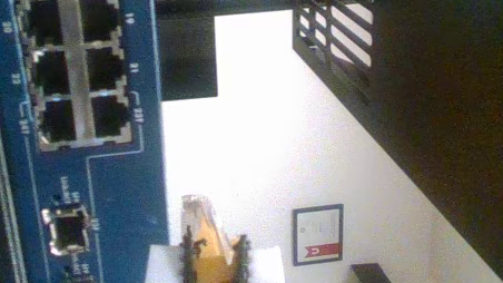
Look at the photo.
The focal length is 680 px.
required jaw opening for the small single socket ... 0.012 m
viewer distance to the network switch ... 0.200 m
